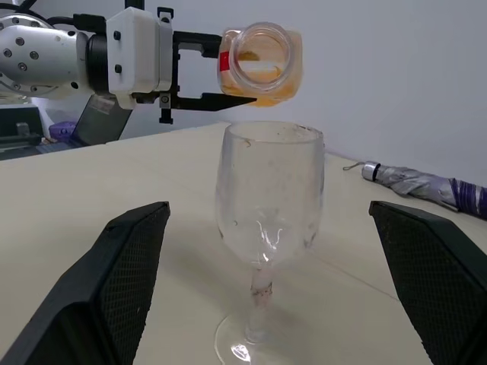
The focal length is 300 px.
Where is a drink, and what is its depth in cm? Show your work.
Position in the image: (266, 90)
Edges: (218, 64), (302, 64)
Apparent size = 302 - 218 = 84 px
Real size ≈ 6.1 cm
Distance = focal length * real size / apparent size = 300 * 6.1 / 84 = 21.8 cm
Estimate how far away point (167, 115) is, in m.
0.262
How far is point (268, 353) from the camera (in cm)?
23.9
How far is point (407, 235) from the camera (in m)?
0.082
